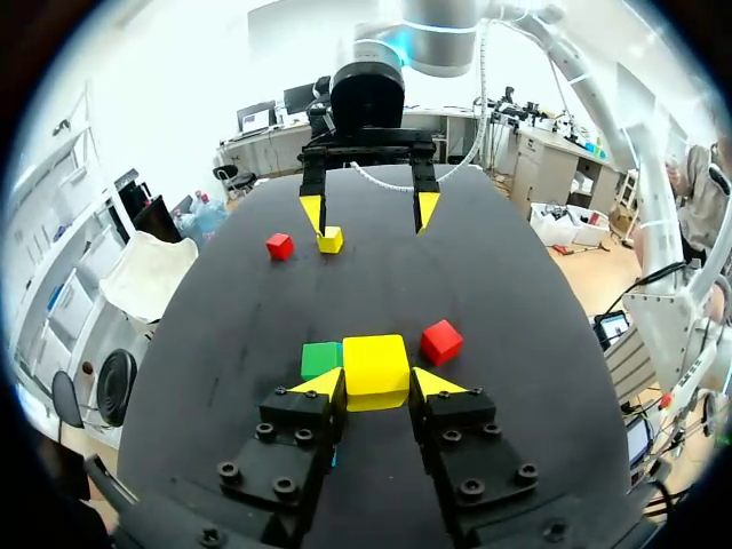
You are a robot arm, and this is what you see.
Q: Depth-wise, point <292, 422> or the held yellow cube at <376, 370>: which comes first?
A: point <292, 422>
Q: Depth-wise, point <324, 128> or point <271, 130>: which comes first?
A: point <324, 128>
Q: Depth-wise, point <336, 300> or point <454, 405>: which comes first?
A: point <454, 405>
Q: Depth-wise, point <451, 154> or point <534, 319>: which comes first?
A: point <534, 319>
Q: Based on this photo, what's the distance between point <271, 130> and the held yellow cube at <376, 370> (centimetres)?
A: 261.8cm
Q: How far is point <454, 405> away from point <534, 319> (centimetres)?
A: 26.1cm
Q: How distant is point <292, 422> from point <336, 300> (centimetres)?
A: 24.4cm
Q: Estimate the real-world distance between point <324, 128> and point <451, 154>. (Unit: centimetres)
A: 160.2cm
